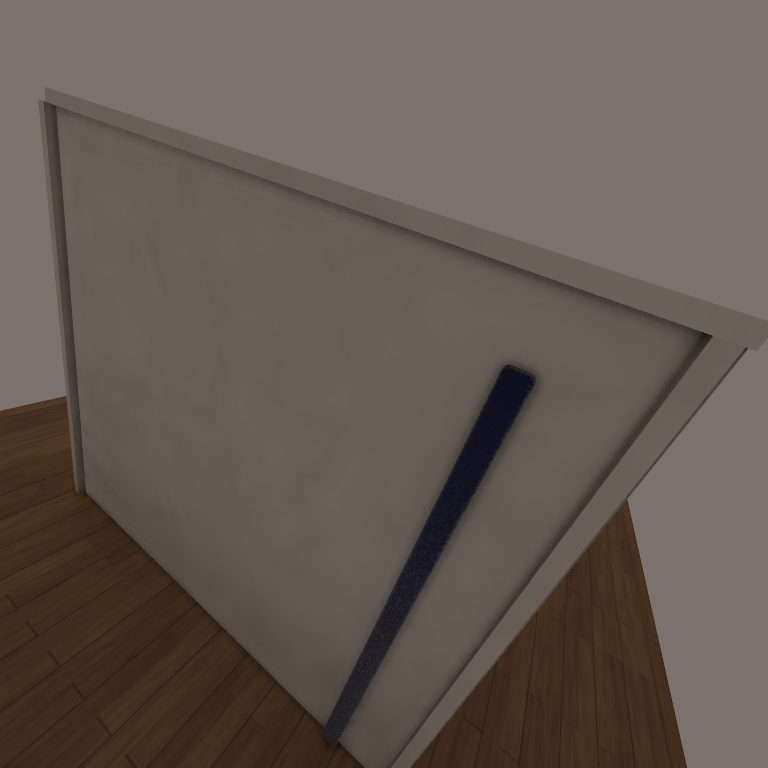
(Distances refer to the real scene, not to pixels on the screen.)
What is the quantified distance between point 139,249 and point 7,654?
2.259 metres

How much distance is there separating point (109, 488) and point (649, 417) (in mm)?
3240

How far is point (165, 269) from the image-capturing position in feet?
5.410

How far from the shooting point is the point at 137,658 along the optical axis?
2023mm

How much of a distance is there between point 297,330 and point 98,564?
2.378 meters

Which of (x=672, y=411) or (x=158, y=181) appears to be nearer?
(x=672, y=411)

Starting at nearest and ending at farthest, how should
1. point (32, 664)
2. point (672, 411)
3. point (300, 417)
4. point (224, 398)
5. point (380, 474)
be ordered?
point (672, 411)
point (380, 474)
point (300, 417)
point (224, 398)
point (32, 664)

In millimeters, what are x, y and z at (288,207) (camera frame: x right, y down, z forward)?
(-338, -624, 1244)

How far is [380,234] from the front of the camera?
3.635 ft

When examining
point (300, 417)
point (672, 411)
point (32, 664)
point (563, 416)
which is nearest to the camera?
point (672, 411)

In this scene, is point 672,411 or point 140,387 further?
point 140,387

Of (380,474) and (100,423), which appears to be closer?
(380,474)

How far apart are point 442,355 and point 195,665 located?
7.806ft

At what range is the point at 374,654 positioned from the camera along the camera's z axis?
1.572 meters

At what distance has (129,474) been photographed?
2365 mm

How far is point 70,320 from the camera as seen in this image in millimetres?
2207

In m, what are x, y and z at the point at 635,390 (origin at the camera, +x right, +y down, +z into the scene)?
(0.638, 0.016, 0.892)

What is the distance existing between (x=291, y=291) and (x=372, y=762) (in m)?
2.431

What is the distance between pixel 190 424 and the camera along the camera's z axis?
1874mm

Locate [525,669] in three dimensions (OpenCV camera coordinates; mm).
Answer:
(1057, 2133, 2629)

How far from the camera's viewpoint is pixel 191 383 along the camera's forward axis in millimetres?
1777

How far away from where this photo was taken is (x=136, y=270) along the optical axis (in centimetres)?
175.7

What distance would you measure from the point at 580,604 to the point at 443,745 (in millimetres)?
1930
